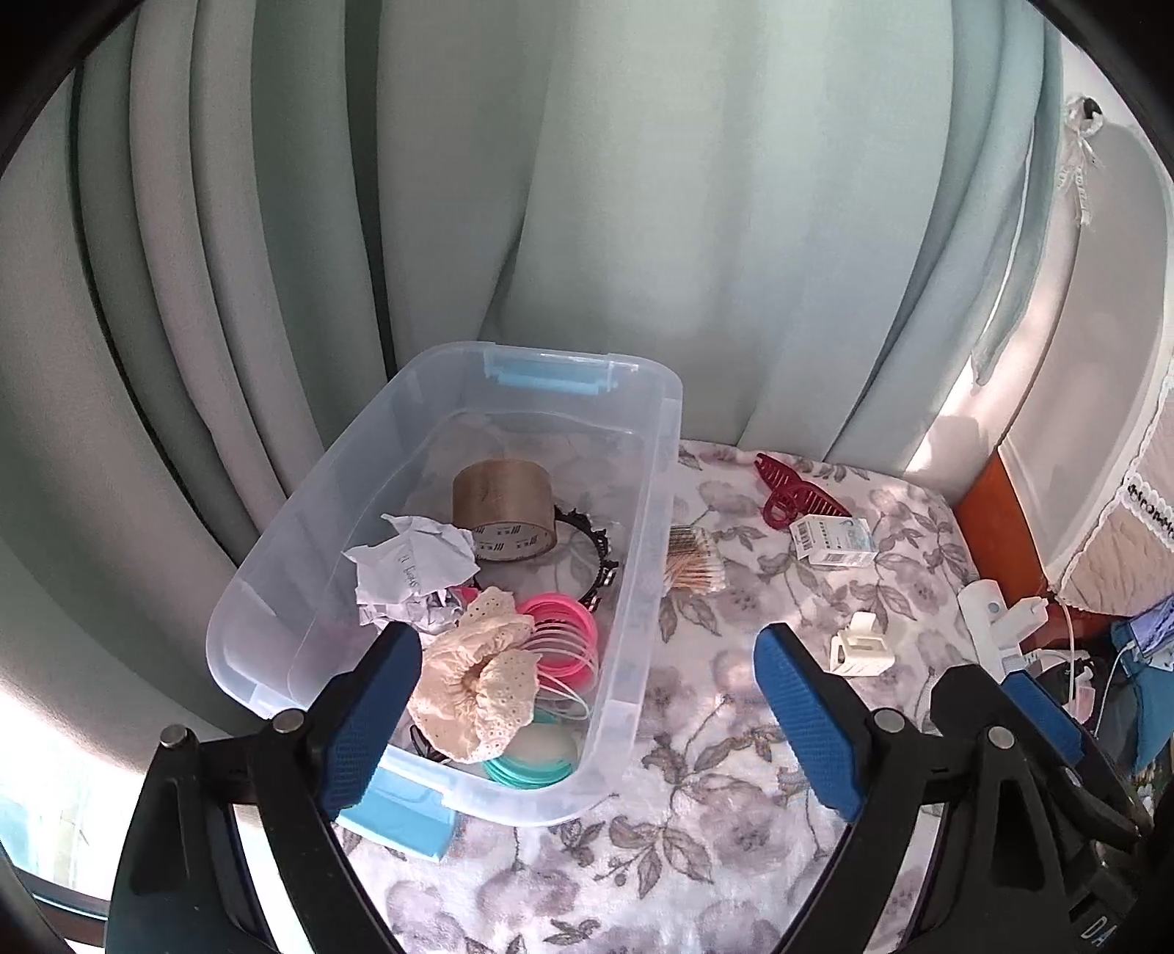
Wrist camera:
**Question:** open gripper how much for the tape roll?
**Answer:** 82 millimetres

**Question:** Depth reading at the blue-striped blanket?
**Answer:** No blue-striped blanket in view, so I can't say.

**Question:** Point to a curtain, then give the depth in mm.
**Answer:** (588, 183), 300 millimetres

